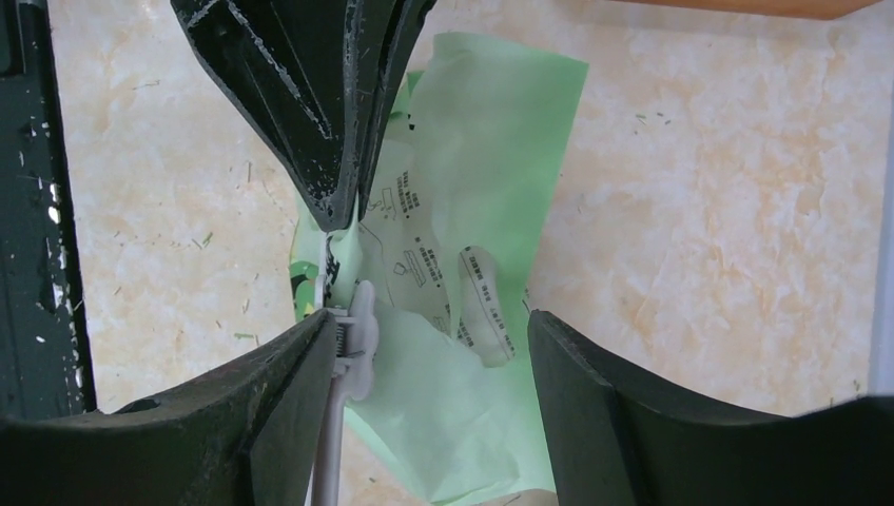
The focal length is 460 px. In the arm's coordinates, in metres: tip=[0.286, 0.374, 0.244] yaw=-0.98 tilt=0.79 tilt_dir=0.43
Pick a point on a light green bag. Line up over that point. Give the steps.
Light green bag: at (408, 242)
Going straight down, the gripper lands at: (407, 277)
Offset right in the image ≈ 0.001 m
Offset up in the image ≈ 0.019 m
Image right, in the arm's axes = (cos(yaw), sin(yaw)) = (cos(-0.98), sin(-0.98)) = (0.557, -0.830)
Image up, in the arm's axes = (-sin(yaw), cos(yaw)) = (0.830, 0.557)
Move = offset right × image right + offset up × image up = 0.001 × (0.557, -0.830) + 0.019 × (0.830, 0.557) = (0.016, 0.010) m
Goal = tip + move = (0.286, 0.374) + (0.016, 0.010) = (0.302, 0.384) m
Distance to move = √(0.016² + 0.010²) = 0.019 m
Lined up before the move (within 0.02 m)? 0.019 < 0.02, so yes
